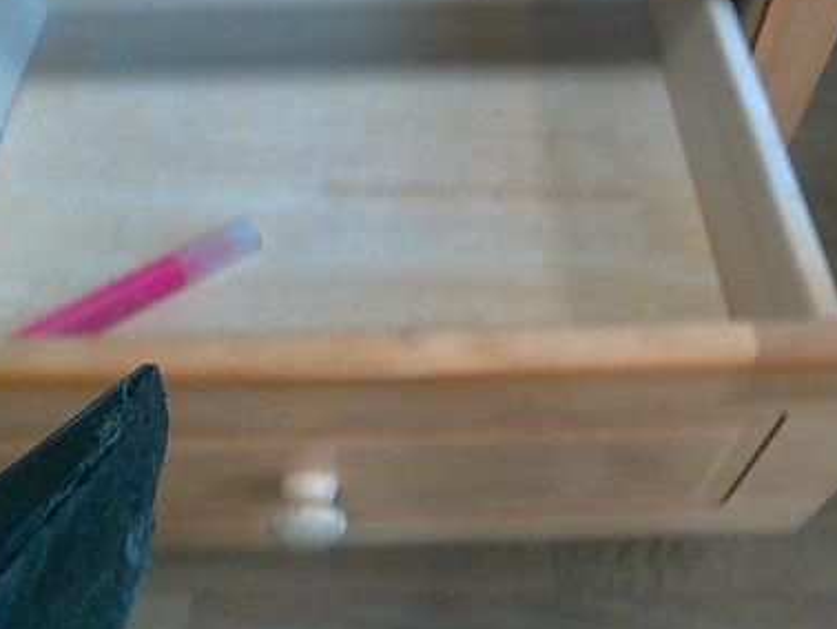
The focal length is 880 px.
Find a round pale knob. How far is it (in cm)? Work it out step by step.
Location: (311, 521)
Edge pixels: (308, 470), (308, 550)
Span in pixels = 550 - 470 = 80 px
Real span ~ 2.4 cm
Depth = focal length * real span / span in pixels = 880 * 2.4 / 80 = 26.4 cm
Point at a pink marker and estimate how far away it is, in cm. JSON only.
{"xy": [222, 246], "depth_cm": 37.6}
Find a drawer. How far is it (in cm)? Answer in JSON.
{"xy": [536, 306], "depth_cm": 36.7}
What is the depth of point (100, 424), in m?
0.09
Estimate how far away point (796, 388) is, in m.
0.24
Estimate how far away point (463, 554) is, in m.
0.60
